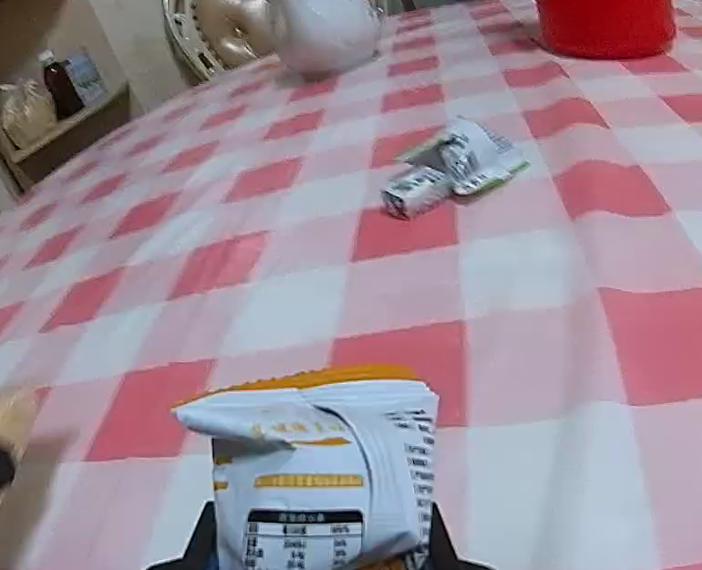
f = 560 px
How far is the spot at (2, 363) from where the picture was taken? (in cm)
Close to 32.1 cm.
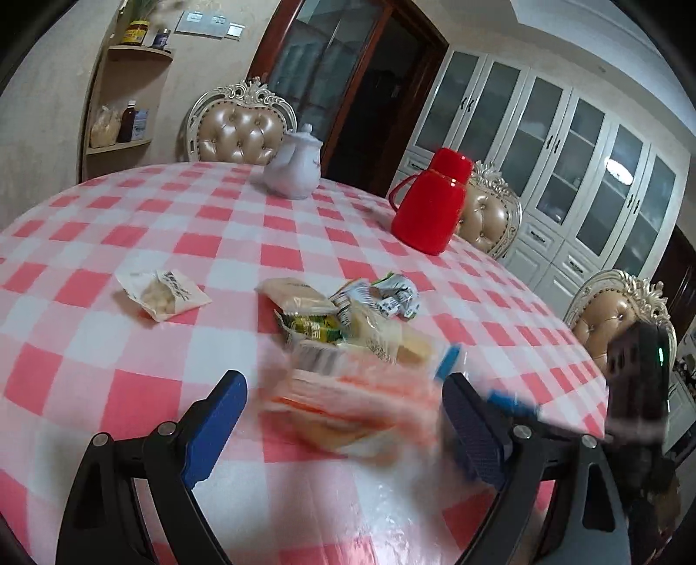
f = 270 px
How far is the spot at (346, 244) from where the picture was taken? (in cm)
Close to 43.3 cm.
